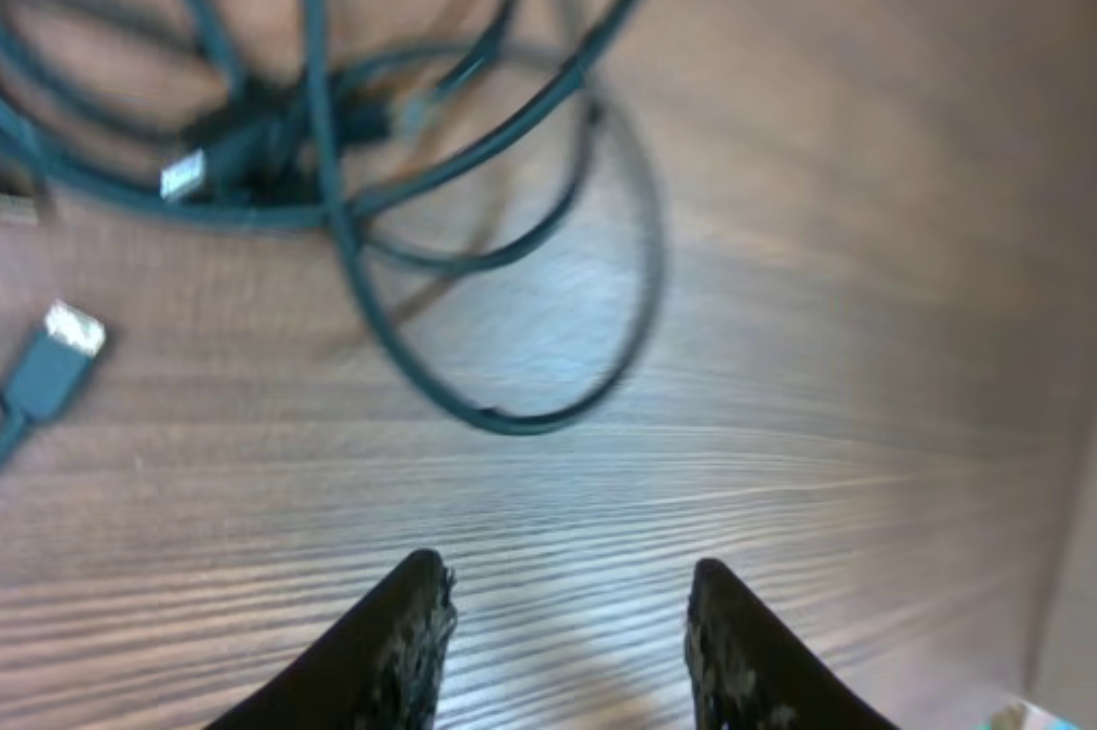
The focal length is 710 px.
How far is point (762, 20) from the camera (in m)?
0.31
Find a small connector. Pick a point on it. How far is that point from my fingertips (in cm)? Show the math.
Where the fingertips would meet: at (569, 590), depth ≈ 9.5 cm
Small connector: at (46, 375), depth ≈ 17.3 cm
Ahead = object depth − fingertip depth = 17.3 − 9.5 = 7.8 cm
Right of the fingertips ≈ -13.1 cm
Down from the fingertips ≈ -2.5 cm
Straight-line distance = √(ahead² + right² + down²) = √(7.8² + (-13.1)² + (-2.5)²) = 15.4 cm
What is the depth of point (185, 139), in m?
0.18
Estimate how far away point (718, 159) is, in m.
0.31
